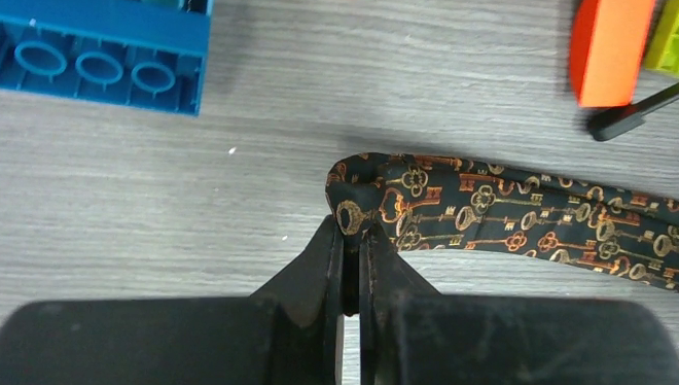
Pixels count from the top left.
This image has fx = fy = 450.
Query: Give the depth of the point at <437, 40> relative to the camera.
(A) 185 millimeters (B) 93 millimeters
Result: (A) 185 millimeters
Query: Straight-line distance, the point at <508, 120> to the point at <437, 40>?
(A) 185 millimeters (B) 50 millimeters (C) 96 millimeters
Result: (B) 50 millimeters
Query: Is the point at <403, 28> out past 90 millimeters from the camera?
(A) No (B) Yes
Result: (B) Yes
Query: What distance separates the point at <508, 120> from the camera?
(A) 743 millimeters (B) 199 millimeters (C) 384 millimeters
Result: (B) 199 millimeters
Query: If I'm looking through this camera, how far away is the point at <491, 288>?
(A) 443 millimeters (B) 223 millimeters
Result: (B) 223 millimeters
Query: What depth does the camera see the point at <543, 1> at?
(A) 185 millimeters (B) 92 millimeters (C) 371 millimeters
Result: (A) 185 millimeters
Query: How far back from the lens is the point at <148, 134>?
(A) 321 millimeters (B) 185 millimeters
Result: (B) 185 millimeters
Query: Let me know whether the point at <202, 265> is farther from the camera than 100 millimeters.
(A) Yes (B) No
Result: (A) Yes
